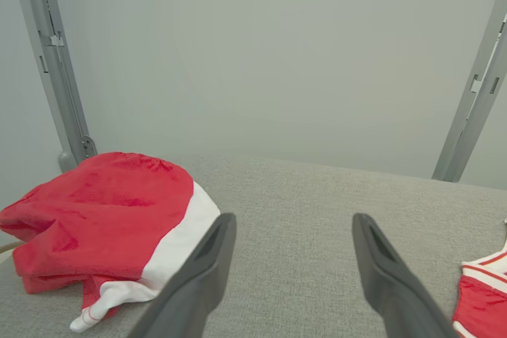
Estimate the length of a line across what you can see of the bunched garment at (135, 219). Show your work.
True span ~ 18.2 cm
Opposite edges: (23, 282), (198, 185)
Span in pixels = sqrt((198 - 23)**2 + (282 - 185)**2) = 200 px
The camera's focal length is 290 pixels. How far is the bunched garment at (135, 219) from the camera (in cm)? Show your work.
Depth = focal length * true span / span in pixels = 290 * 18.2 / 200 = 26.4 cm
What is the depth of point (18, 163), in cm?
57.9
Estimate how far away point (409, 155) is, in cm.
73.8
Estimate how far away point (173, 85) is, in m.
0.72
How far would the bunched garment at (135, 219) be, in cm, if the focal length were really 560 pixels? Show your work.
Depth = focal length * true span / span in pixels = 560 * 18.2 / 200 = 51.0 cm
